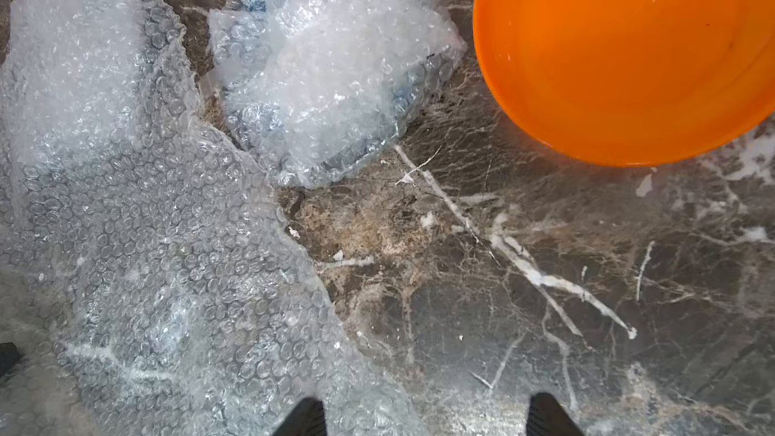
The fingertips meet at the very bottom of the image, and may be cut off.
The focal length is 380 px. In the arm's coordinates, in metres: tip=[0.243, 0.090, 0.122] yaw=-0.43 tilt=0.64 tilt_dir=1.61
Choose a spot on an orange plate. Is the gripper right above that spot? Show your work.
Orange plate: at (658, 12)
Where the gripper would land: (495, 324)
Gap right in the image ≈ 0.083 m
Gap up in the image ≈ 0.149 m
Image right, in the arm's axes = (cos(yaw), sin(yaw)) = (cos(-0.43), sin(-0.43)) = (0.909, -0.417)
Image up, in the arm's axes = (-sin(yaw), cos(yaw)) = (0.417, 0.909)
Move = gap right * image right + gap up * image up = 0.083 * (0.909, -0.417) + 0.149 * (0.417, 0.909) = (0.138, 0.101) m
Goal = tip + move = (0.243, 0.090) + (0.138, 0.101) = (0.381, 0.191) m
Distance to move = sqrt(0.138^2 + 0.101^2) = 0.171 m
Lined up (within 0.02 m)? 0.171 >= 0.02, so no
